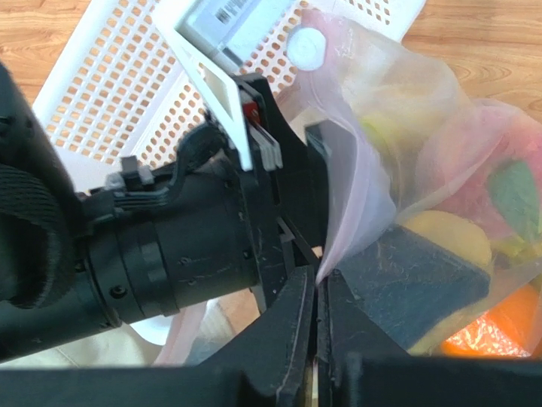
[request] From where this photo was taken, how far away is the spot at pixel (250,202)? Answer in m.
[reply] 0.171 m
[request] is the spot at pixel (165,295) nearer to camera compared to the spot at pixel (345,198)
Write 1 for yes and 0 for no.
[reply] 0
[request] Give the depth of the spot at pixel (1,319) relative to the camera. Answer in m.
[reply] 0.170 m
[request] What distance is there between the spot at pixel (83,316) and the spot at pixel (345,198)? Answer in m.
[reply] 0.103 m
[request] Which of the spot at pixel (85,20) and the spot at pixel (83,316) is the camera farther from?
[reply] the spot at pixel (85,20)
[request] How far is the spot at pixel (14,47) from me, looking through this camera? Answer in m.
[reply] 0.663 m
